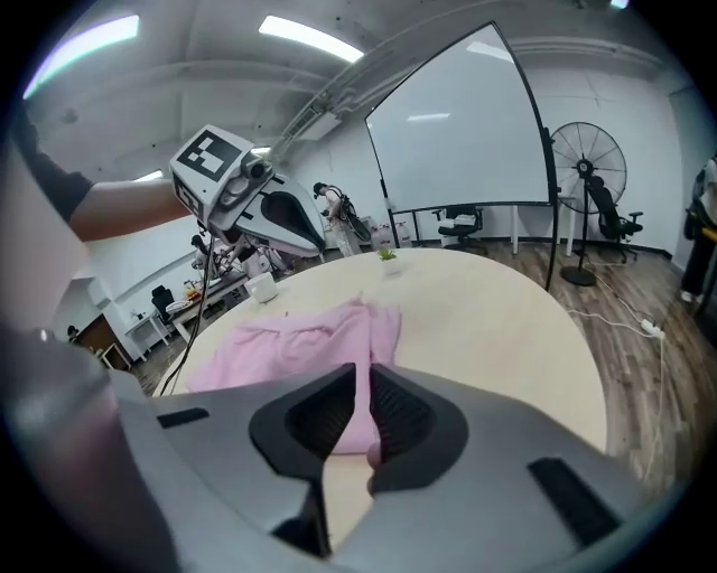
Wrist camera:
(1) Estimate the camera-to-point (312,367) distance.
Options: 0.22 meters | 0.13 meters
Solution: 0.22 meters
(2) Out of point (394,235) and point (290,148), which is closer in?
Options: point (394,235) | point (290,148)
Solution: point (394,235)
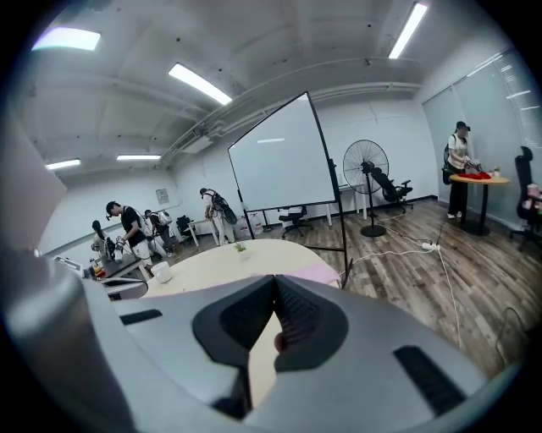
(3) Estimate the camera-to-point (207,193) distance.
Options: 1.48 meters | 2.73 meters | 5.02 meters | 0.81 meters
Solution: 2.73 meters
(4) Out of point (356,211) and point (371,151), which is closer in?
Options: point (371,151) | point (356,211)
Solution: point (371,151)
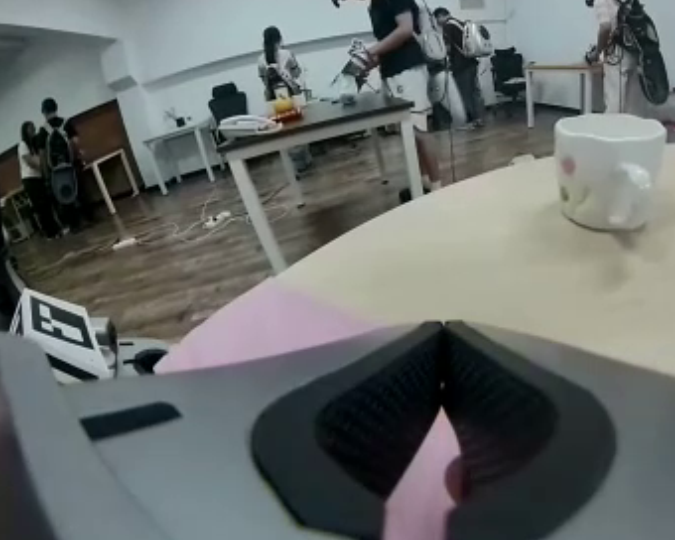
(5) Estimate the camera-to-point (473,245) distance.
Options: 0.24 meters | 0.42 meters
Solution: 0.24 meters
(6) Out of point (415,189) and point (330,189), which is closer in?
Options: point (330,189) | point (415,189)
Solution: point (415,189)
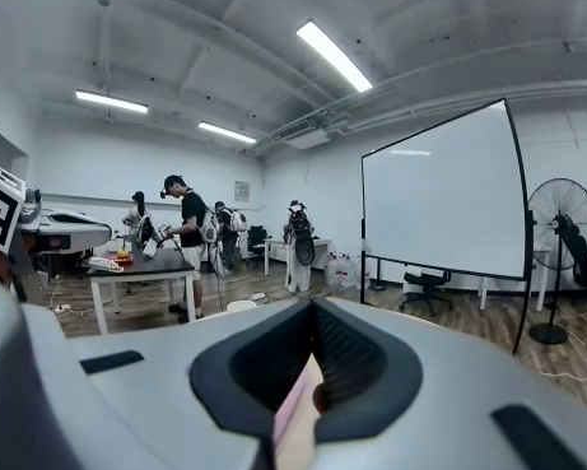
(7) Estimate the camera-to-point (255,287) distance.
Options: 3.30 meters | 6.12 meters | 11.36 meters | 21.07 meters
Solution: 3.30 meters
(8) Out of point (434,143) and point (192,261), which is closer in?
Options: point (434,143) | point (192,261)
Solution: point (434,143)
